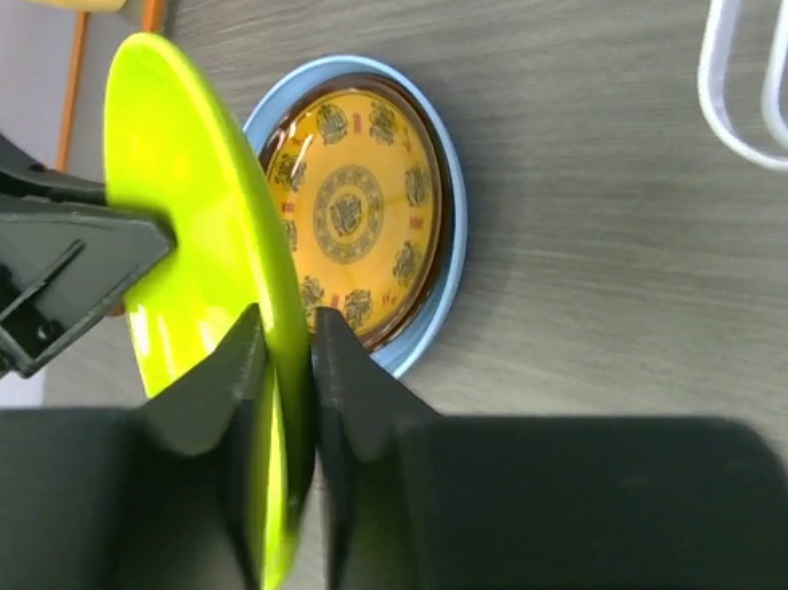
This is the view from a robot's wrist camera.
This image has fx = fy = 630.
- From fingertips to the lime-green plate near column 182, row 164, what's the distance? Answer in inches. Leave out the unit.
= 3.0
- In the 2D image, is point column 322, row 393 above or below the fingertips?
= Below.
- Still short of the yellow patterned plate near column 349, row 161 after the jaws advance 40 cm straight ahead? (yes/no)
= No.
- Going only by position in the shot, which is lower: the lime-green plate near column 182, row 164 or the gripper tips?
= The gripper tips.
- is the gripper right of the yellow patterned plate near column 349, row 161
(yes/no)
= No.
